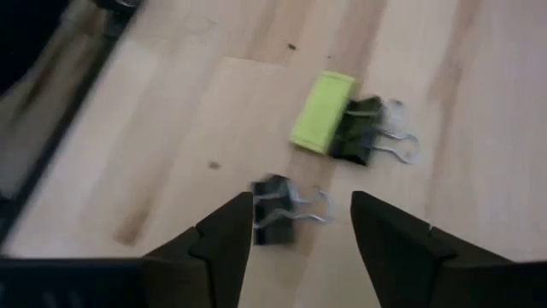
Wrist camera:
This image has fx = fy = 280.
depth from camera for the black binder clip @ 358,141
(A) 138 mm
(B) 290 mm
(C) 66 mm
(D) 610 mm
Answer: (A)
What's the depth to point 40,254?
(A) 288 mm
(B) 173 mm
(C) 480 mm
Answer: (B)
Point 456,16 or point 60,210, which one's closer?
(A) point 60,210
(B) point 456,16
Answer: (B)
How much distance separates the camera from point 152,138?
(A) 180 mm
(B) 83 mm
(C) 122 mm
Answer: (A)
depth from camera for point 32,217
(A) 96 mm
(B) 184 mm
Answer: (B)
